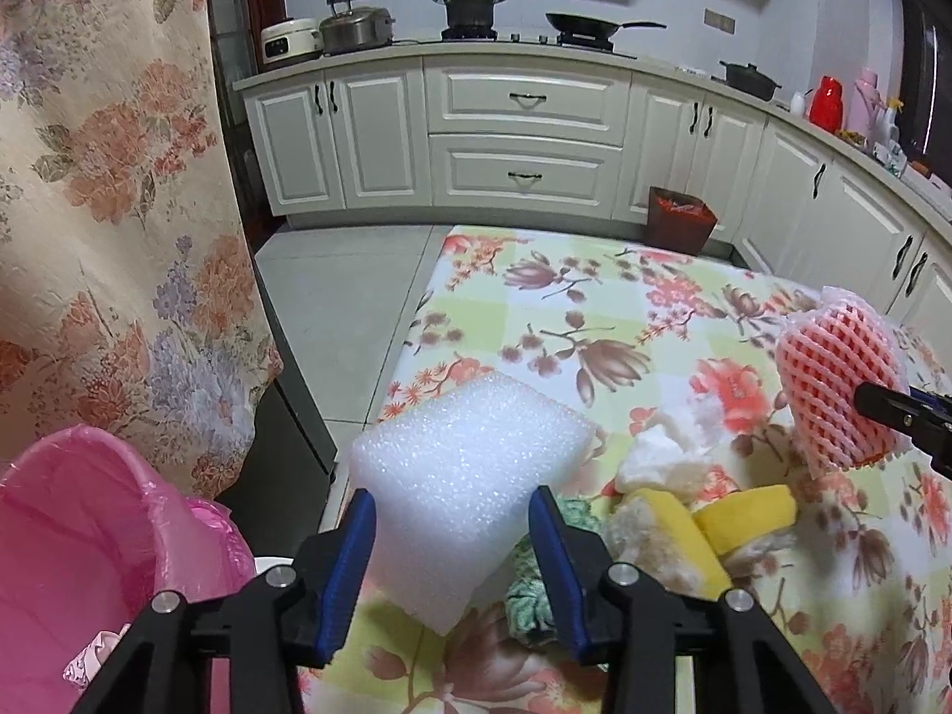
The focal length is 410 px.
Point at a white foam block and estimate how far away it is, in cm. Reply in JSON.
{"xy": [452, 472], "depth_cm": 11.9}
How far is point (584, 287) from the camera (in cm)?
33.1
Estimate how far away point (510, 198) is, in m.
1.467
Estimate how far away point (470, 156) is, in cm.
135.0
